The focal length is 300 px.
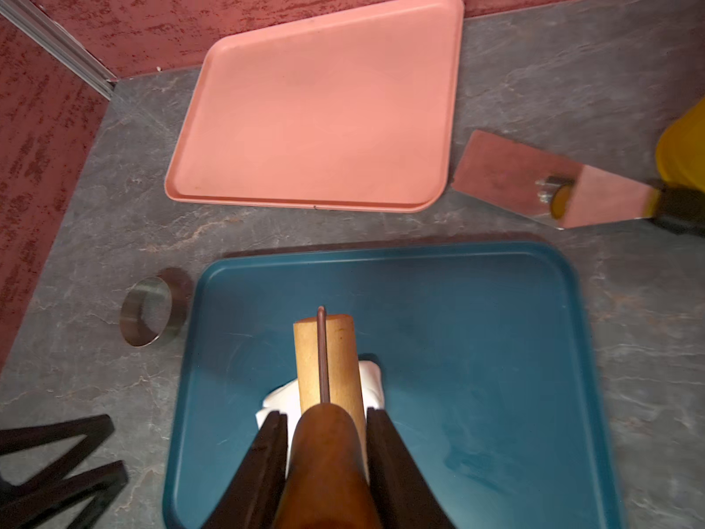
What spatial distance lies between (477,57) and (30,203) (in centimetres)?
73.8

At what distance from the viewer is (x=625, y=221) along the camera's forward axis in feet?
0.883

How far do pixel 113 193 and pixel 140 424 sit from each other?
0.340 meters

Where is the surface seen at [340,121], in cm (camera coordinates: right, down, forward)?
(-1.6, -16.5, 36.5)

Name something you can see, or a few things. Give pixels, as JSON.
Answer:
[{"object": "ring cutter", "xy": [148, 311]}]

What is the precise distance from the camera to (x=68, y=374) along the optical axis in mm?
375

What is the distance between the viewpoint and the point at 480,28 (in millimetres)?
353

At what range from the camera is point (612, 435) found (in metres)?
0.236

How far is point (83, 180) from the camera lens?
1.563ft

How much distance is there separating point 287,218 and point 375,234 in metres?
0.110

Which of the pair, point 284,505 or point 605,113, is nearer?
point 284,505

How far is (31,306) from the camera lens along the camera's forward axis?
42.8 cm

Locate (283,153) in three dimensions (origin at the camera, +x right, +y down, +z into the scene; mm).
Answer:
(-91, -134, 375)

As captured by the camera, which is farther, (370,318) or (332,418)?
(370,318)

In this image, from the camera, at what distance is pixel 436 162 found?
0.320m

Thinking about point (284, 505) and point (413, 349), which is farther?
point (413, 349)

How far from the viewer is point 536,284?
269 millimetres

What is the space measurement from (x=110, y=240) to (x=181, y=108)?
22.7 centimetres
